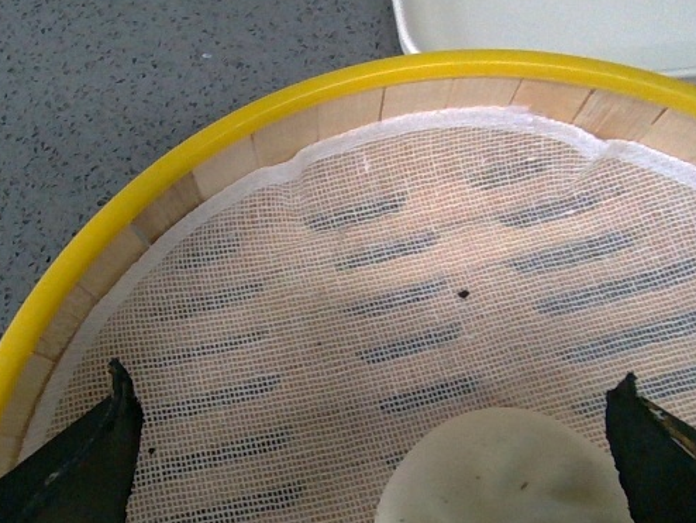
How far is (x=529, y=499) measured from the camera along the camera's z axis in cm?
10.6

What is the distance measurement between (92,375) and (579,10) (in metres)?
0.23

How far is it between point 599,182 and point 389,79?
6.6cm

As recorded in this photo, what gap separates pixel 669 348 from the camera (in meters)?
0.15

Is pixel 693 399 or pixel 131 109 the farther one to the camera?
pixel 131 109

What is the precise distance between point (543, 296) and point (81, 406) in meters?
0.12

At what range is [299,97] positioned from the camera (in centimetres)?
13.3

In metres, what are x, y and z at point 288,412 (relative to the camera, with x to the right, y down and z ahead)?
(-0.015, 0.038, 0.138)

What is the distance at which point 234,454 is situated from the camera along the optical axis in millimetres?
132

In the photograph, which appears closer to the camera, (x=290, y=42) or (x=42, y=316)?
(x=42, y=316)

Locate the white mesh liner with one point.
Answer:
(331, 309)

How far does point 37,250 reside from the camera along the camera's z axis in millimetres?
184

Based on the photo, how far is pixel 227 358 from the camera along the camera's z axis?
142 mm

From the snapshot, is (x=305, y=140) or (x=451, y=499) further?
(x=305, y=140)

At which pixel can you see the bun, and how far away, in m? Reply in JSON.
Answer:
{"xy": [507, 520], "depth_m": 0.105}

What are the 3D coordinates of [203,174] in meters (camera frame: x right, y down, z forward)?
(-0.034, -0.020, 0.132)

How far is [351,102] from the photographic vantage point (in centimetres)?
14.0

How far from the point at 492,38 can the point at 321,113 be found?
0.12m

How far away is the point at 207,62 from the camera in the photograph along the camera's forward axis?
215mm
